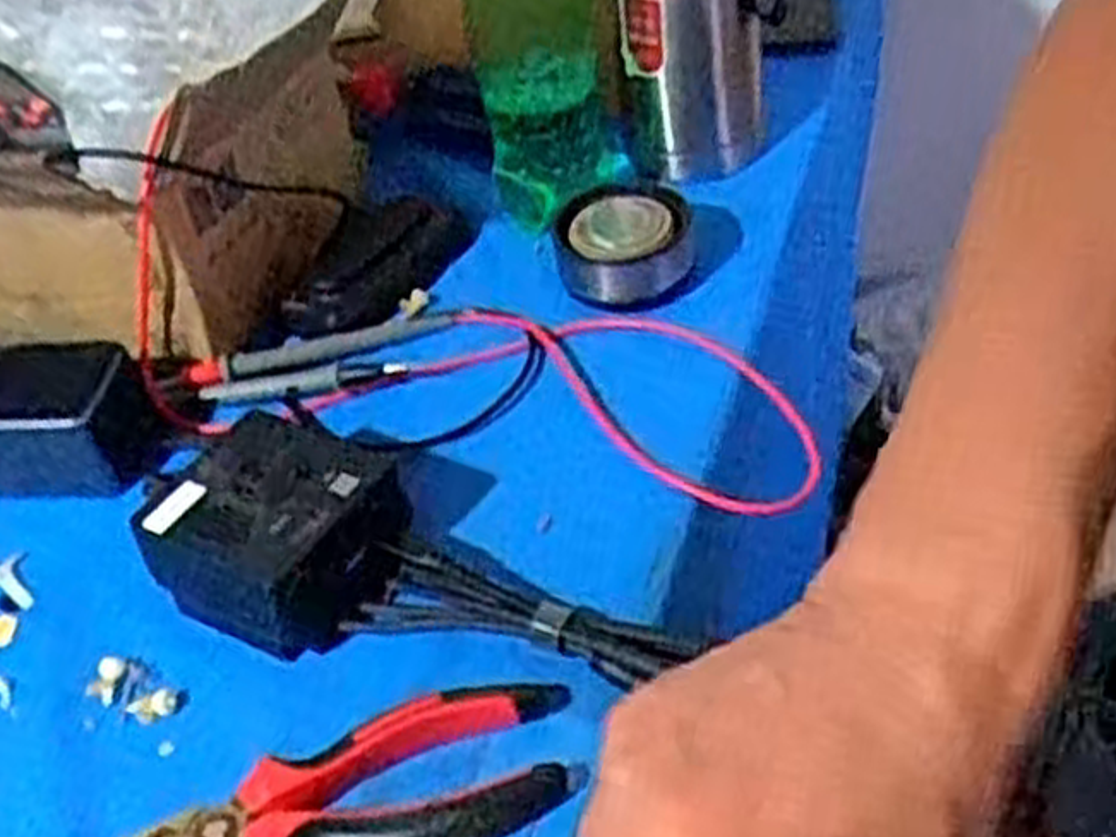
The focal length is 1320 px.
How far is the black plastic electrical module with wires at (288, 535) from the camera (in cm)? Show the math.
Edges: (153, 486), (384, 593)
Physical size ~ 10.0 cm
Apparent size = sqrt((384 - 153)**2 + (593 - 486)**2) = 255 px
Depth = focal length * physical size / apparent size = 1320 * 10.0 / 255 = 51.8 cm
